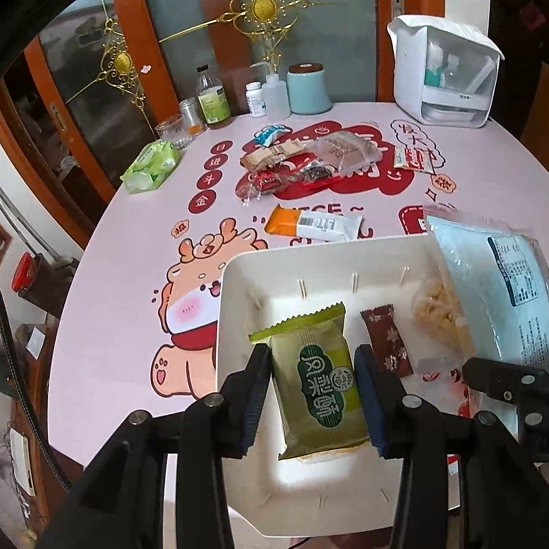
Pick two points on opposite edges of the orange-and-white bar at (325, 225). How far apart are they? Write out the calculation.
Actual size ≈ 12.5 cm
Edges: (268, 220), (359, 229)
Size in the image = √((359 - 268)² + (229 - 220)²) = 91 px
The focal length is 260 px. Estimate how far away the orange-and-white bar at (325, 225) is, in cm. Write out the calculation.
Distance from the camera = focal length · actual size / size in the image = 260 · 12.5 / 91 = 35.7 cm
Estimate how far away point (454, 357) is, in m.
0.249
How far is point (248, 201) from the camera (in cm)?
40.2
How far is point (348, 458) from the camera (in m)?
0.212
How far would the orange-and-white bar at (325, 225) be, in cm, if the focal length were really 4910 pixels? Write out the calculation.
Distance from the camera = focal length · actual size / size in the image = 4910 · 12.5 / 91 = 674.5 cm
